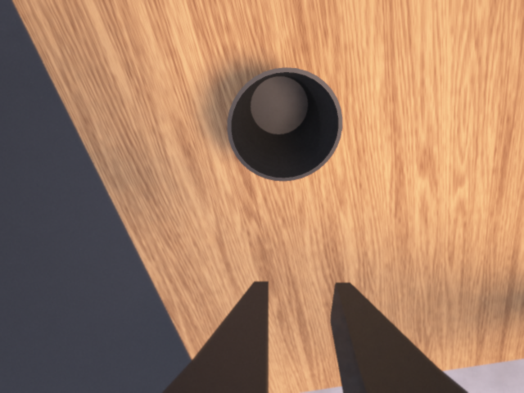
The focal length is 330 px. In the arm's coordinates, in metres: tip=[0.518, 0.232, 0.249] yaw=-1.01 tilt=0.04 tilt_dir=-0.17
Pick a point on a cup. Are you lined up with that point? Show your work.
Cup: at (284, 124)
Where the gripper would land: (271, 110)
Gap right in the picture ≈ 0.012 m
Gap up in the picture ≈ -0.013 m
Picture right, in the arm's axes = (cos(yaw), sin(yaw)) = (cos(-1.01), sin(-1.01)) = (0.532, -0.847)
Picture up, in the arm's axes = (-sin(yaw), cos(yaw)) = (0.847, 0.532)
Move = gap right × picture right + gap up × picture up = 0.012 × (0.532, -0.847) + (-0.013) × (0.847, 0.532) = (-0.005, -0.017) m
Goal = tip + move = (0.518, 0.232) + (-0.005, -0.017) = (0.513, 0.215) m
Length of the move = √((-0.005)² + (-0.017)²) = 0.018 m
Lined up (within 0.02 m)? 0.018 < 0.02, so yes
